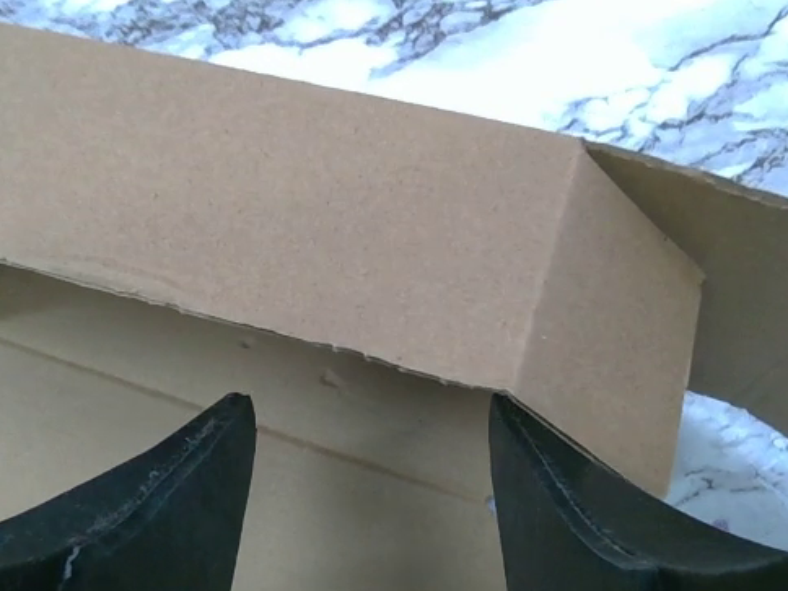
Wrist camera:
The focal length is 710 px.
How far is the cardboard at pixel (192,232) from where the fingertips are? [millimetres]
53 millimetres

